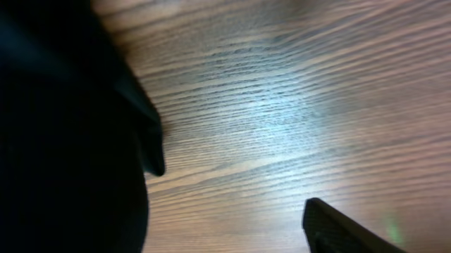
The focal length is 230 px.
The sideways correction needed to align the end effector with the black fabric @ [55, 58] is 4 inches left.
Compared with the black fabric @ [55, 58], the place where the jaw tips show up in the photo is lower.
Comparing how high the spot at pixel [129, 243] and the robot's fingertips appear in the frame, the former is lower.
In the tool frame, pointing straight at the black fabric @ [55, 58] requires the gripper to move up.
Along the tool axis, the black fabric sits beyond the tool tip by 3 inches.
